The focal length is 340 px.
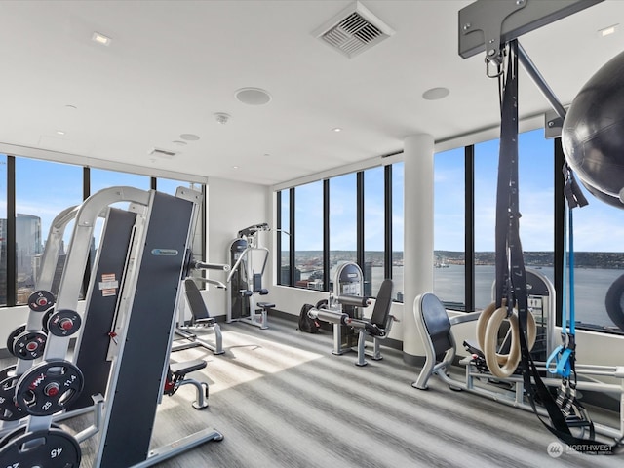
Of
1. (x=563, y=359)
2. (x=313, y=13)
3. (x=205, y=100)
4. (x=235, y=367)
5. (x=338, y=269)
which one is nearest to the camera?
(x=563, y=359)

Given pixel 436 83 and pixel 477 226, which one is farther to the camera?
pixel 477 226

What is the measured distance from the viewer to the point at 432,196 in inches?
165

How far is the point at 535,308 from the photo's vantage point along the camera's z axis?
3.29 metres

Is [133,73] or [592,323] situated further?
[592,323]

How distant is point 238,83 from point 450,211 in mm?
3143

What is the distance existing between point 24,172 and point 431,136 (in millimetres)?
5556

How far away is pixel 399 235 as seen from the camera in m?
5.16

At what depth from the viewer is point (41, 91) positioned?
116 inches

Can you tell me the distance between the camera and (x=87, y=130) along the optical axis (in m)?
3.96

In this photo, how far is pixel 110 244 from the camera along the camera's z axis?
2.90 metres

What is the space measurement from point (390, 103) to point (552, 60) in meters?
1.27

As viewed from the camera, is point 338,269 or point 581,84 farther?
point 338,269

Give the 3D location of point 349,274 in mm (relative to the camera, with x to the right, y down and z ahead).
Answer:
(542, 584, 4957)

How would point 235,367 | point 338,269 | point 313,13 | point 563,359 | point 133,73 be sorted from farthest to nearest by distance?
1. point 338,269
2. point 235,367
3. point 133,73
4. point 313,13
5. point 563,359

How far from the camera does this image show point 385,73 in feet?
8.92

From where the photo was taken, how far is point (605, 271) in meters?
3.43

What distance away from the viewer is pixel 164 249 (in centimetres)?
226

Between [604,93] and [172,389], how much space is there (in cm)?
305

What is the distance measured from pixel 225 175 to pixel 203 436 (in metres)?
4.86

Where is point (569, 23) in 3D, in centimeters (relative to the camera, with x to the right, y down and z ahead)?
(158, -128, 210)

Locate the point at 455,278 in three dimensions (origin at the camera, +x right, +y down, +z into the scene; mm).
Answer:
(1894, 584, 4523)

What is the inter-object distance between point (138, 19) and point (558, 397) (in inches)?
151
